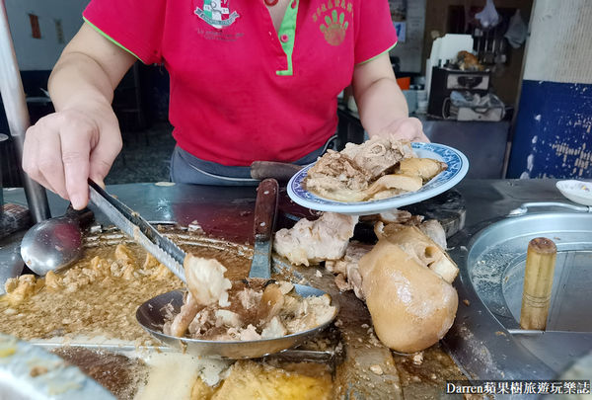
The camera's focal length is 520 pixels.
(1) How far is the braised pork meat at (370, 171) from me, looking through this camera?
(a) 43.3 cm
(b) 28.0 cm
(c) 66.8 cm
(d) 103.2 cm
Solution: c
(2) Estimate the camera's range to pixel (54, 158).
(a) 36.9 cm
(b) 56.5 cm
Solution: b
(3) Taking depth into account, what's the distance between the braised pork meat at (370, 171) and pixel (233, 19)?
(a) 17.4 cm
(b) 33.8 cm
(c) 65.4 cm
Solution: b
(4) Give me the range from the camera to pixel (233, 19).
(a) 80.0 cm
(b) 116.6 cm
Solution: a
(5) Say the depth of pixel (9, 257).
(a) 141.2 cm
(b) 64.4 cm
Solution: b
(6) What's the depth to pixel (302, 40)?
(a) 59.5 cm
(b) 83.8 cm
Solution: b
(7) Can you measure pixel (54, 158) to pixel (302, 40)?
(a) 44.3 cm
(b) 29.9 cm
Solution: a
